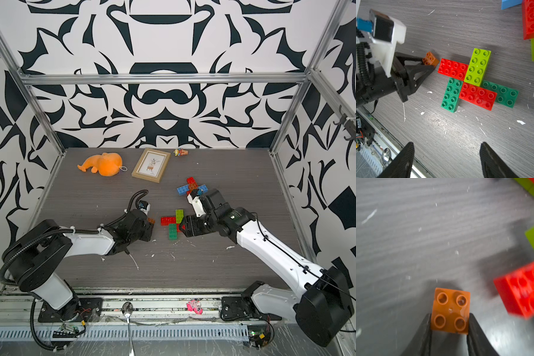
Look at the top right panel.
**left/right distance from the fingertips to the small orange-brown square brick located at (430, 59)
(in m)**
Left 0.049 m.

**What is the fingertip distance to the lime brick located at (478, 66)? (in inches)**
5.5 in.

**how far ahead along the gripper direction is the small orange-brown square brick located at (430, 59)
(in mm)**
196 mm.

